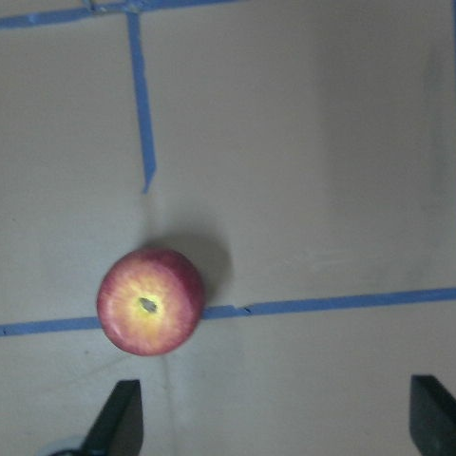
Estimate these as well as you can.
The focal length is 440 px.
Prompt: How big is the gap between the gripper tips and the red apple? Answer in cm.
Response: 15.0 cm.

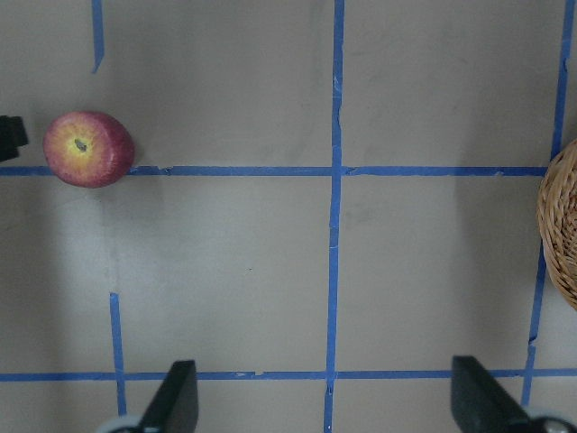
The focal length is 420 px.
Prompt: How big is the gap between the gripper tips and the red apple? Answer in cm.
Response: 31.4 cm.

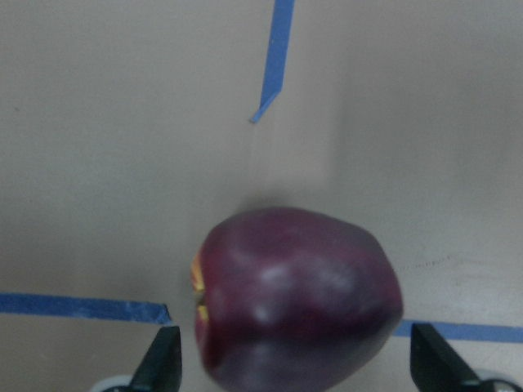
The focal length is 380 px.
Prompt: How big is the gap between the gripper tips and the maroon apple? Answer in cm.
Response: 3.3 cm.

